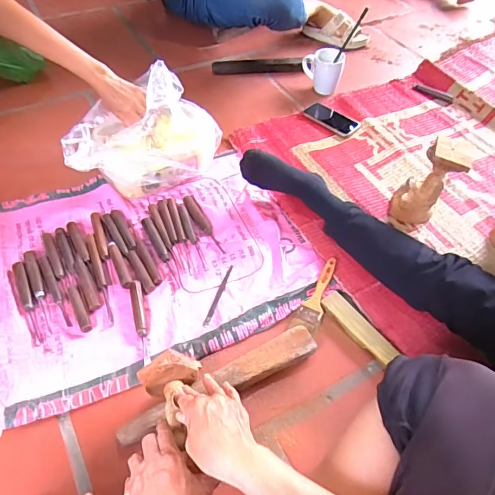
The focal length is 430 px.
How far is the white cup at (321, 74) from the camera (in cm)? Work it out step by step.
Edge pixels: (323, 47), (323, 96)
Physical size across the view: about 13.8 cm
Size in pixels = 96 - 47 = 49 px
Distance from the camera = focal length * physical size / size in pixels = 430 * 13.8 / 49 = 121.1 cm
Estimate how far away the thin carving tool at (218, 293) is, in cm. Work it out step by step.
Edge pixels: (232, 265), (204, 326)
Physical size across the view: about 12.5 cm
Size in pixels = sqrt((232 - 204)^2 + (326 - 265)^2) = 67 px
Distance from the camera = focal length * physical size / size in pixels = 430 * 12.5 / 67 = 80.2 cm
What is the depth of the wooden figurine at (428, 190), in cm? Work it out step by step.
Edge pixels: (463, 140), (396, 221)
Physical size across the view: about 21.5 cm
Size in pixels = sqrt((463 - 396)^2 + (221 - 140)^2) = 105 px
Distance from the camera = focal length * physical size / size in pixels = 430 * 21.5 / 105 = 88.0 cm
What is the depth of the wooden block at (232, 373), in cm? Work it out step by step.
Edge pixels: (121, 445), (311, 335)
Physical size across the view: about 34.5 cm
Size in pixels = sqrt((311 - 121)^2 + (445 - 335)^2) = 220 px
Distance from the camera = focal length * physical size / size in pixels = 430 * 34.5 / 220 = 67.4 cm
